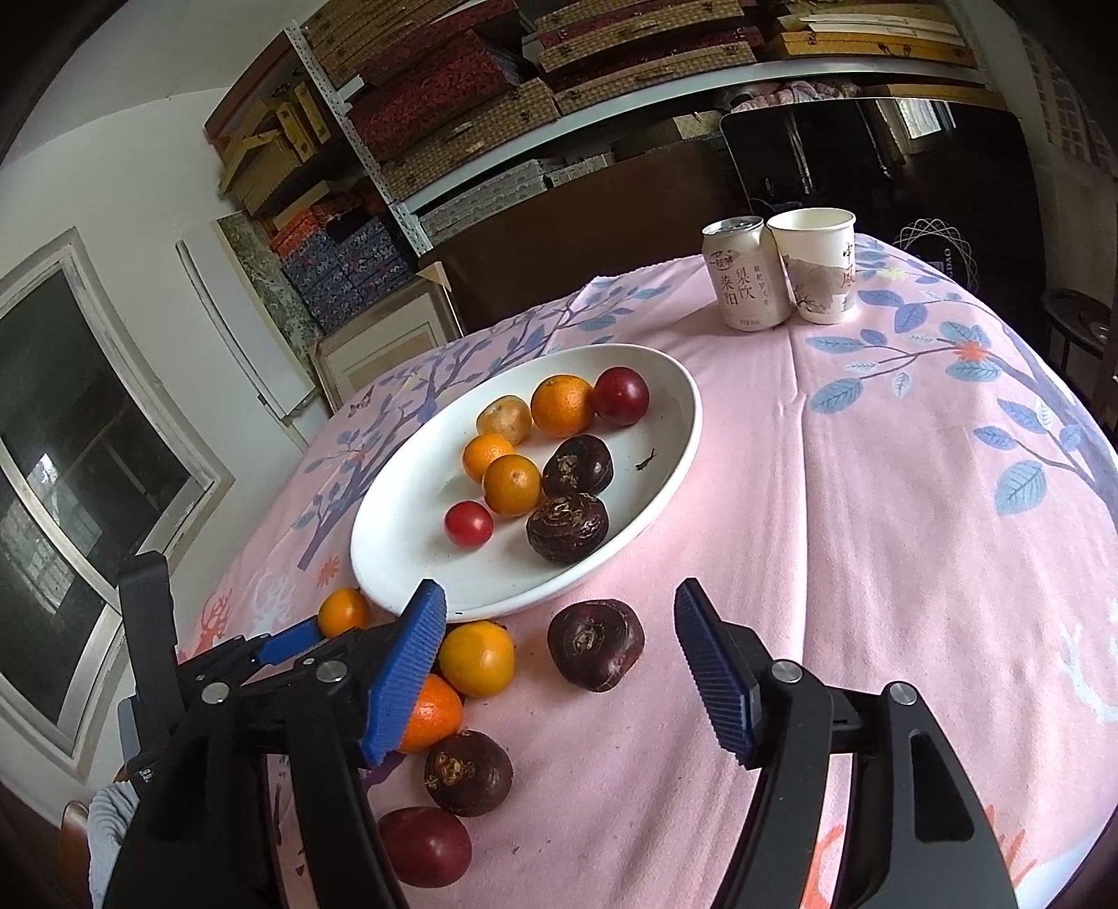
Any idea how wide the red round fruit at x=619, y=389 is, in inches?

approximately 1.4 in

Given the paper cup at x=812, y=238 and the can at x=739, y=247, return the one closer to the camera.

the paper cup

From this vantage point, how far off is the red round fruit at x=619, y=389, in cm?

approximately 27.0 cm

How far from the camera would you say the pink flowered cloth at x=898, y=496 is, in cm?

approximately 15.9 cm

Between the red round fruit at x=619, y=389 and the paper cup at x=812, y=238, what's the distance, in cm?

approximately 18.5 cm

